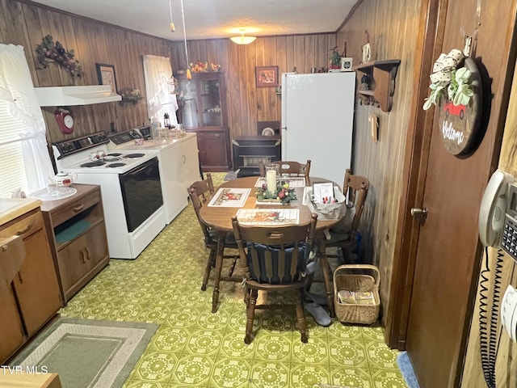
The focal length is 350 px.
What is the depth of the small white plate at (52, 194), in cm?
279.9
